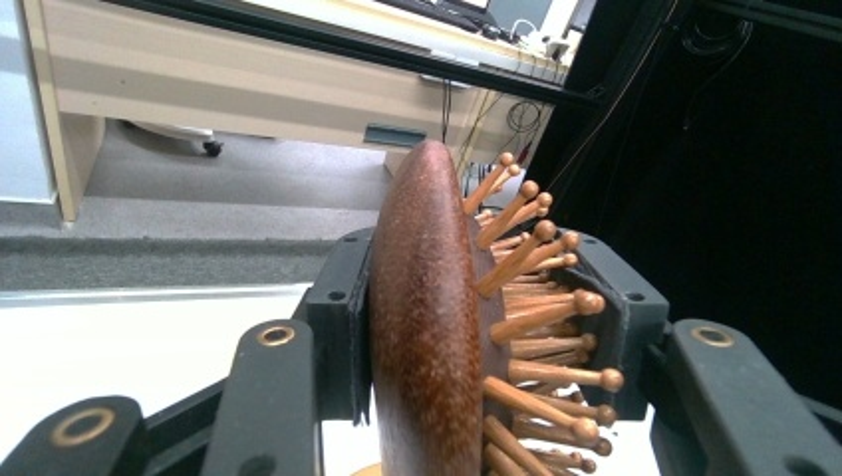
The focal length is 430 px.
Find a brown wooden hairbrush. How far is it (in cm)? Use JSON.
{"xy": [427, 318], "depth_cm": 7.2}
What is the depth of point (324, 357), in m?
0.082
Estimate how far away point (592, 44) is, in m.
1.140
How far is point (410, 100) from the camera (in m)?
1.365
